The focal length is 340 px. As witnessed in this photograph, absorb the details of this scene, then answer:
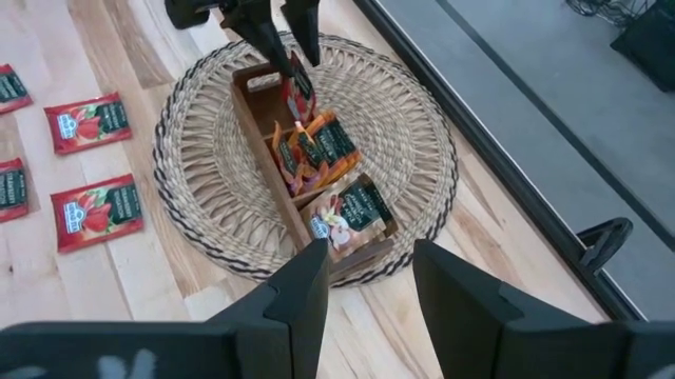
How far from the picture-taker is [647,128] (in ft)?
5.960

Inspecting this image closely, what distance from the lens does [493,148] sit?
1.506 ft

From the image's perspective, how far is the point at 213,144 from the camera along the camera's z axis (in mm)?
399

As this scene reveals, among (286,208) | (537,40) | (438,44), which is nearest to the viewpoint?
(286,208)

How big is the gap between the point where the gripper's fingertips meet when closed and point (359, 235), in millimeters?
200

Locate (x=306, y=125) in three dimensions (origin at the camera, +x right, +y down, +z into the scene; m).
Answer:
(-0.035, -0.072, 0.373)

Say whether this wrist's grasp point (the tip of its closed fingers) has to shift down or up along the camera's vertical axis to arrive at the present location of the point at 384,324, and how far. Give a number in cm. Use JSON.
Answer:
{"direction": "down", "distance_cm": 11.7}

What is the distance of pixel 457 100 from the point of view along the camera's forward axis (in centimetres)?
48.4

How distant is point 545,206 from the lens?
1.419ft

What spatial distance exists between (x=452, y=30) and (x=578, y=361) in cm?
221.4

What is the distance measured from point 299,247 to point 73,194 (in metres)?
0.236

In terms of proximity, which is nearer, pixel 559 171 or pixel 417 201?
pixel 417 201

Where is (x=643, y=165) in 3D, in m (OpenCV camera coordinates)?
(1.527, -0.129, 1.697)

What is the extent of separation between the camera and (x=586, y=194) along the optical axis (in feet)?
5.125

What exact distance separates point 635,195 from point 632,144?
31.8 cm

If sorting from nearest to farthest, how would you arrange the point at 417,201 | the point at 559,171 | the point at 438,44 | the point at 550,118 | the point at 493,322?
the point at 493,322
the point at 417,201
the point at 559,171
the point at 550,118
the point at 438,44

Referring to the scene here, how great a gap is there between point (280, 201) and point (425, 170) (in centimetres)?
19.6

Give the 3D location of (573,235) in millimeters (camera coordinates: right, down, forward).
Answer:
(290, 54, 420)

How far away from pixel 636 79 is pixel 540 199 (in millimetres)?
2249

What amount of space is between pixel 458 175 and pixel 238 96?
0.286 metres

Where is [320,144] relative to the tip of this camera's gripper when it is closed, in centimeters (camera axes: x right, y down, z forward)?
(-3.0, -6.7, 24.4)

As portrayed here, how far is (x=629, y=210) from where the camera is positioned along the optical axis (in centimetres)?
156.0

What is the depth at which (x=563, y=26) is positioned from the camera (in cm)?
212.0

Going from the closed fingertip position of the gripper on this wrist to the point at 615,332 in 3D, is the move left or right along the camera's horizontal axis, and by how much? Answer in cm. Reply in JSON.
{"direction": "right", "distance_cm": 2.0}

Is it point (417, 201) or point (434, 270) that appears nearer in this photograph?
point (434, 270)

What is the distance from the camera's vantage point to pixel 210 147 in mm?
397

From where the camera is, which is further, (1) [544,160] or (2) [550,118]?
(2) [550,118]
